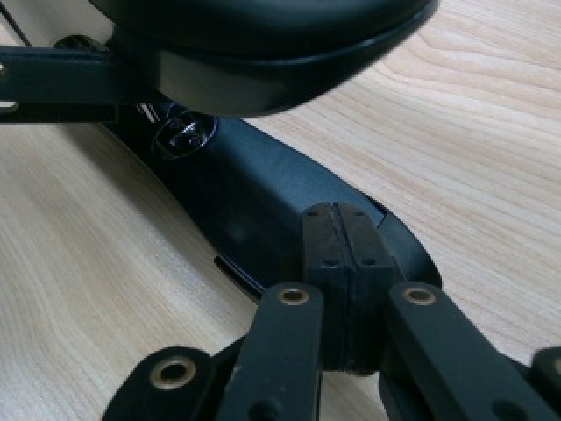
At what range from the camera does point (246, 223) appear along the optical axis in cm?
12.5

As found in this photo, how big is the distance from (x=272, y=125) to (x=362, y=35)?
133 millimetres

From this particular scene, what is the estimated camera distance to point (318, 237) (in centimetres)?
7.3

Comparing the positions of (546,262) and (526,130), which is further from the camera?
(526,130)

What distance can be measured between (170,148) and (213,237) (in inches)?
1.71

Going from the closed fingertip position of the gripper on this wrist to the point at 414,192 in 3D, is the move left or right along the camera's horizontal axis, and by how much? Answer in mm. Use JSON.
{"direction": "right", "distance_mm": 35}

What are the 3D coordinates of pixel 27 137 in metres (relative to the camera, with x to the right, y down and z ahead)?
(-0.126, -0.036, 0.195)

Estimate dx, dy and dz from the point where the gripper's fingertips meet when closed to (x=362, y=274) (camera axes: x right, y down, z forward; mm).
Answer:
(-1, 4, -50)

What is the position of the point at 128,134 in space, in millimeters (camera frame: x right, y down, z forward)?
(-63, -32, 162)

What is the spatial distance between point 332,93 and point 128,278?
0.379 feet

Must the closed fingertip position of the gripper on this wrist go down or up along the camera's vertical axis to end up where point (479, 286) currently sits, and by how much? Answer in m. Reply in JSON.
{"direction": "down", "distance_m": 0.017}

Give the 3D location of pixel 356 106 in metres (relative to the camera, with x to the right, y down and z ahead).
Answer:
(0.034, -0.046, 0.166)

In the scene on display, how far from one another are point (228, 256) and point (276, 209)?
0.079ft

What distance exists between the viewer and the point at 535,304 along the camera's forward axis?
0.110 m

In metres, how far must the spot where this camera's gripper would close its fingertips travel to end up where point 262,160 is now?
0.040

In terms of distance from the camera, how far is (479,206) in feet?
0.426

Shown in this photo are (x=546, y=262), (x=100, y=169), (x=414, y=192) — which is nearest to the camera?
(x=546, y=262)

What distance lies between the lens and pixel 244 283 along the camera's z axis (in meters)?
0.123

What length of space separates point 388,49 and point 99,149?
6.70 inches

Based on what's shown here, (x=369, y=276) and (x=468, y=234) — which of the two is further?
(x=468, y=234)

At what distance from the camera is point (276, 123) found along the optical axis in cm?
17.0

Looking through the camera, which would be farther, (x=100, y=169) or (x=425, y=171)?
(x=100, y=169)

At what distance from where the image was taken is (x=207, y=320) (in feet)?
0.417

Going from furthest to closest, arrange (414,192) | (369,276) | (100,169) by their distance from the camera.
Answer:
(100,169) → (414,192) → (369,276)

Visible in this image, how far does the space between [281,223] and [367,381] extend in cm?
5.2

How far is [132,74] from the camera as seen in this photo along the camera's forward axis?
76 millimetres

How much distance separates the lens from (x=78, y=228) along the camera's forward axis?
158mm
